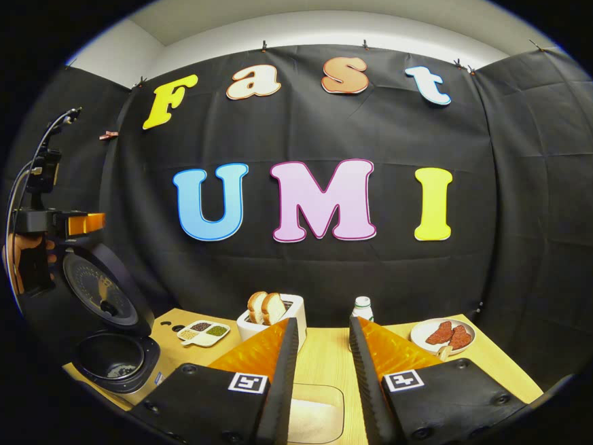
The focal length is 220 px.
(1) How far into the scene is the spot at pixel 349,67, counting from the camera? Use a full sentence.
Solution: The spot at pixel 349,67 has a depth from the camera of 28.6 inches.
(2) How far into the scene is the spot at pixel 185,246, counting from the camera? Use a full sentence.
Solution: The spot at pixel 185,246 has a depth from the camera of 31.1 inches.
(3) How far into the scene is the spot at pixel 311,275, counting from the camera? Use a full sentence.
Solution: The spot at pixel 311,275 has a depth from the camera of 29.2 inches.
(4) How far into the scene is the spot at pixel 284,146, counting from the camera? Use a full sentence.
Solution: The spot at pixel 284,146 has a depth from the camera of 29.3 inches.
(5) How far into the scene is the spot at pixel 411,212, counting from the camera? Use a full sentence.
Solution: The spot at pixel 411,212 has a depth from the camera of 27.4 inches.
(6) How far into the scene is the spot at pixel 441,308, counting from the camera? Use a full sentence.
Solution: The spot at pixel 441,308 has a depth from the camera of 27.0 inches.
